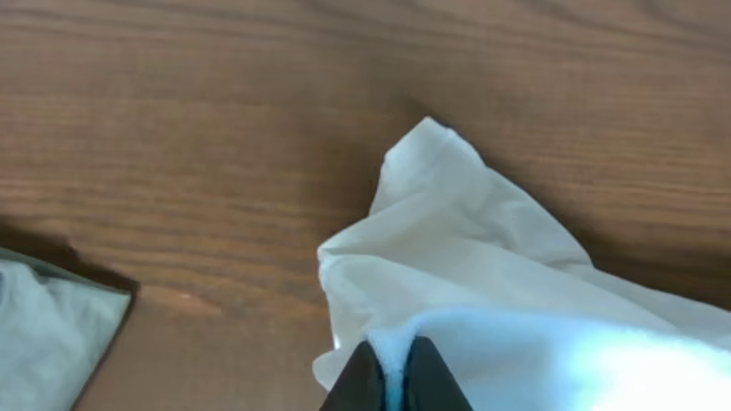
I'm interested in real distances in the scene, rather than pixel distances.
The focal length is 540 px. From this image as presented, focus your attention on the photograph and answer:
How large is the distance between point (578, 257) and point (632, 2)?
8.63 inches

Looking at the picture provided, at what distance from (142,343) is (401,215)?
0.168 metres

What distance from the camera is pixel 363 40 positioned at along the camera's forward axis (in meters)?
0.390

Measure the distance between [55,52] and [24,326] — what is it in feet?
0.668

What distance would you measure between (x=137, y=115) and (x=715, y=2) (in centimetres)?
44.4

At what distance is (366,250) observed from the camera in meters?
0.313

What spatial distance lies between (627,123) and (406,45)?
0.546ft

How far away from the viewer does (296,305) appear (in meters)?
0.327

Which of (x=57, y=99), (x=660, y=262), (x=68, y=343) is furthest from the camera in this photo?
(x=57, y=99)

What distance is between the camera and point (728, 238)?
1.120ft

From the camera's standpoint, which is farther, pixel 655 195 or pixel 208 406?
pixel 655 195

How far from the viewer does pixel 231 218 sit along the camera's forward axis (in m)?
0.345

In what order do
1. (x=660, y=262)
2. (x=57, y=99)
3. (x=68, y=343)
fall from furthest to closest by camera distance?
1. (x=57, y=99)
2. (x=660, y=262)
3. (x=68, y=343)

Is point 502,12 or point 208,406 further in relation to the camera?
point 502,12

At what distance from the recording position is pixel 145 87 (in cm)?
37.6

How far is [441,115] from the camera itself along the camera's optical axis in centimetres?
37.0

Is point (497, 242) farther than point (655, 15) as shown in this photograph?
No

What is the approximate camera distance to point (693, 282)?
1.090 feet

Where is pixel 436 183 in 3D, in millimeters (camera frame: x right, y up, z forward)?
(45, 14, 340)

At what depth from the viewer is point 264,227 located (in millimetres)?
343

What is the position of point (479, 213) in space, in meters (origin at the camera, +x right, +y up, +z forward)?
(0.071, -0.005, 0.336)

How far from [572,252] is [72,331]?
0.286 m

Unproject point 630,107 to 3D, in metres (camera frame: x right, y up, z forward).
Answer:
(0.189, 0.070, 0.373)
